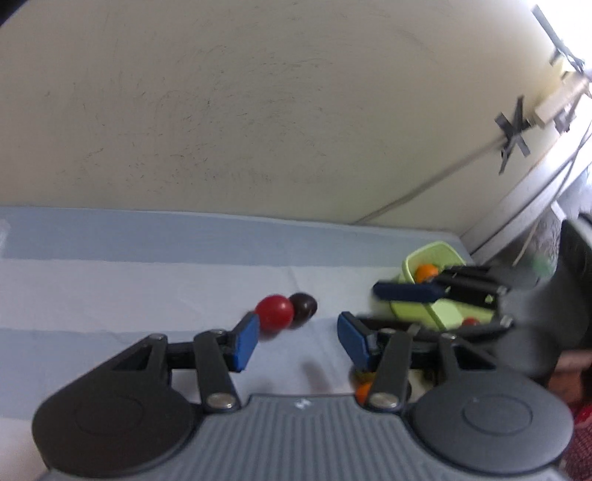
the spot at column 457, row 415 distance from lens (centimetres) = 5
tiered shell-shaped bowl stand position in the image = Can't see any tiered shell-shaped bowl stand.
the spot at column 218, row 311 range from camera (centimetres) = 21
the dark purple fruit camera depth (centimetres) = 23
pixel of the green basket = column 431, row 255
